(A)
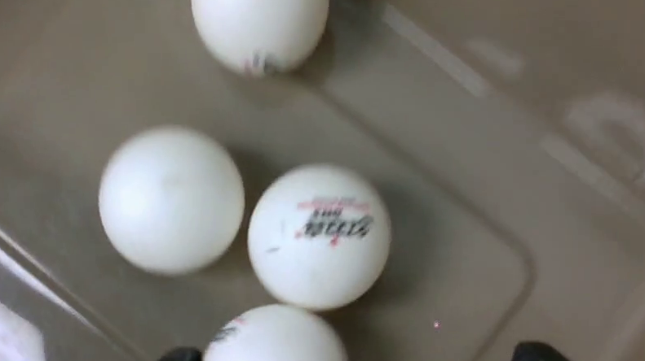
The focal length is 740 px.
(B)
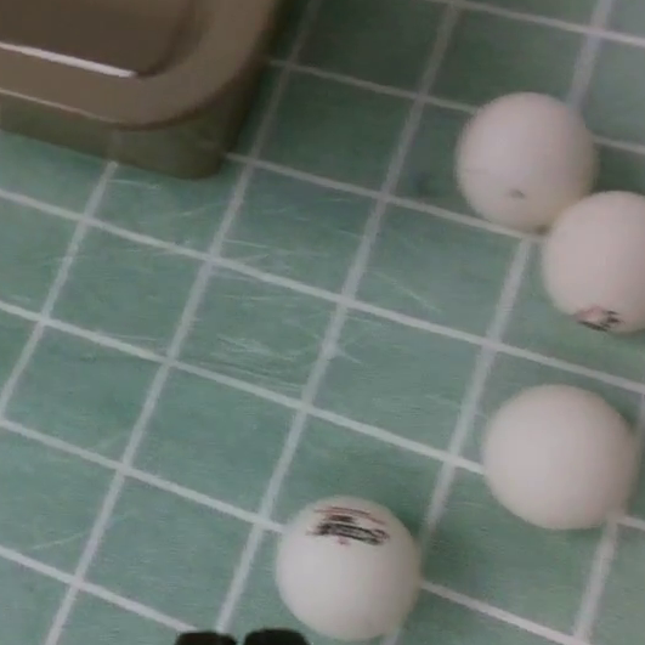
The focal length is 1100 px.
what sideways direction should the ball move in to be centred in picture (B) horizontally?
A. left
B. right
A. left
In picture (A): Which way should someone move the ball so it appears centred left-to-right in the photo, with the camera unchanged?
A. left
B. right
B. right
